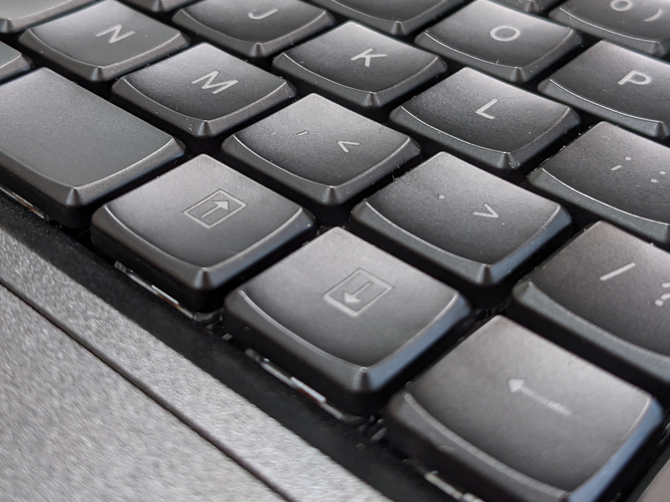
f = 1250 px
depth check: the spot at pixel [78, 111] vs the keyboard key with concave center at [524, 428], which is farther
The spot at pixel [78, 111], it's more distant.
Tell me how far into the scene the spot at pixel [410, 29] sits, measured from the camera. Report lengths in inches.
I'd say 6.4 inches.
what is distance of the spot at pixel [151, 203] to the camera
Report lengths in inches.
5.1 inches or so.
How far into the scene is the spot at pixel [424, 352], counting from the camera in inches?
That's 4.6 inches.
